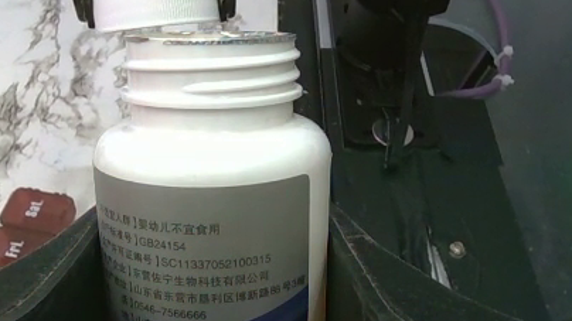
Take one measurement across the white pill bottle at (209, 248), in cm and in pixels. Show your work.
Actual span ≈ 4.5 cm
Endpoints: (102, 247), (326, 250)
Apparent span = √((326 - 102)² + (250 - 247)²) = 224 px
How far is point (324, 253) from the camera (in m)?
0.114
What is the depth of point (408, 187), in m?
0.383
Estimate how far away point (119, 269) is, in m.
0.107
